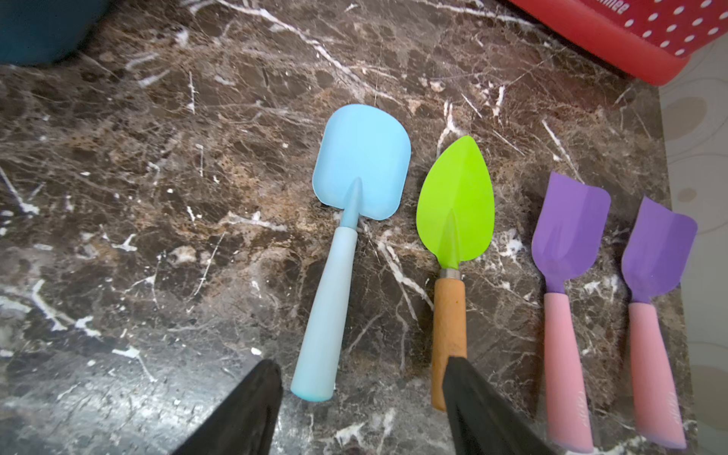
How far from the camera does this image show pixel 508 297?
223 millimetres

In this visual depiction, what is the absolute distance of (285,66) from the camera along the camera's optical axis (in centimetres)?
22.0

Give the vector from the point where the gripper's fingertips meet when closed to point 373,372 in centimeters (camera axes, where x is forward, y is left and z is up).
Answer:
(9.0, -0.7, -4.8)

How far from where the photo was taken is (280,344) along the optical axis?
176mm

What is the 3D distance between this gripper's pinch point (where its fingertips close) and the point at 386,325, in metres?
0.102

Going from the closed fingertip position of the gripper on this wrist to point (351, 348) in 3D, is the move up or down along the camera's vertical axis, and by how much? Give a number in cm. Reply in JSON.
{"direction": "down", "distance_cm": 3.2}

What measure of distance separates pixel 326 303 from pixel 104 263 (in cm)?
14.3

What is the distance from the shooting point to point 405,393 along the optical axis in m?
0.187

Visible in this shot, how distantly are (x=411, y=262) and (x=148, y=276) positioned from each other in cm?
18.5

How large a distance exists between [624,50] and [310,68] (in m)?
0.348

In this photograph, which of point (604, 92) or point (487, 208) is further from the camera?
point (604, 92)

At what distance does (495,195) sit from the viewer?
0.242m

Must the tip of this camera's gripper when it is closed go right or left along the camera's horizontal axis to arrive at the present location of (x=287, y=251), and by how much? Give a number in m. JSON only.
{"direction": "left", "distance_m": 0.056}

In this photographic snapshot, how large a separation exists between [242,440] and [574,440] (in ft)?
0.735

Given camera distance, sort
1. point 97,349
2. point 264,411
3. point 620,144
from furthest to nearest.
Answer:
1. point 620,144
2. point 97,349
3. point 264,411

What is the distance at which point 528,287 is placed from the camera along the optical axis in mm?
229

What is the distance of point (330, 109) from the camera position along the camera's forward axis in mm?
221

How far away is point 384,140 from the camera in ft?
0.684

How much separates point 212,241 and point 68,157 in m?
0.106

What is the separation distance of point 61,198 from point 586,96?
495 millimetres

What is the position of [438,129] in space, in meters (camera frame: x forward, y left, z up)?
(0.243, -0.072, 0.086)

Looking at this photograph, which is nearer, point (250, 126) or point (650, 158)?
point (250, 126)

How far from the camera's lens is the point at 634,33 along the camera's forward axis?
0.896 ft

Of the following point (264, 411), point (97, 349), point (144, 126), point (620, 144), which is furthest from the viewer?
point (620, 144)

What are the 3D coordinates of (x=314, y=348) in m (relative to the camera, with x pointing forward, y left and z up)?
(0.155, 0.029, -0.069)

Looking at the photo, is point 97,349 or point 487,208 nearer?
point 97,349

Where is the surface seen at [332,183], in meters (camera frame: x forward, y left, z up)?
(0.197, 0.023, 0.031)
